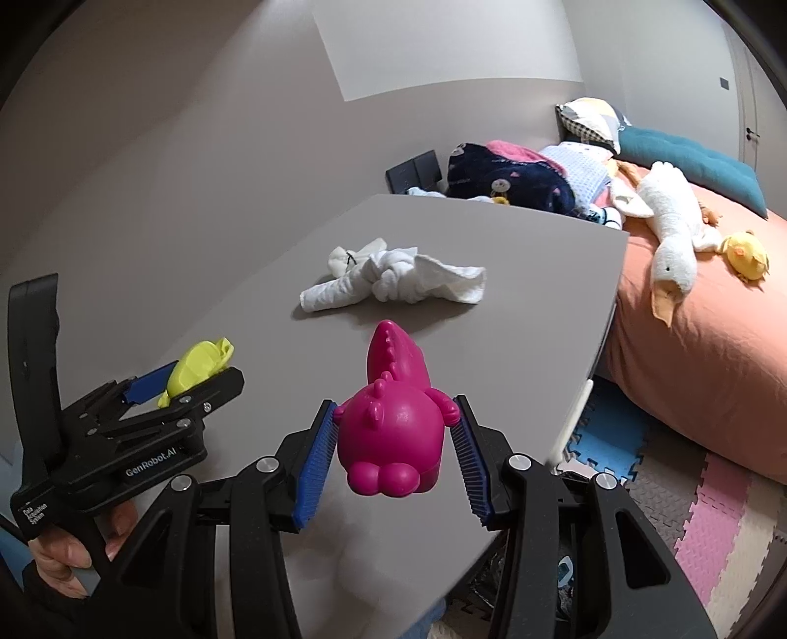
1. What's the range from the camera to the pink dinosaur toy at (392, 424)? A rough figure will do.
84 millimeters
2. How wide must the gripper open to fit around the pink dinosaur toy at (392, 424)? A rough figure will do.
32 millimeters
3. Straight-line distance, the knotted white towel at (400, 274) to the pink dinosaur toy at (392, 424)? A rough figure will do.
206 millimeters
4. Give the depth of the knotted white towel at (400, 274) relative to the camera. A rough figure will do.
273 millimeters
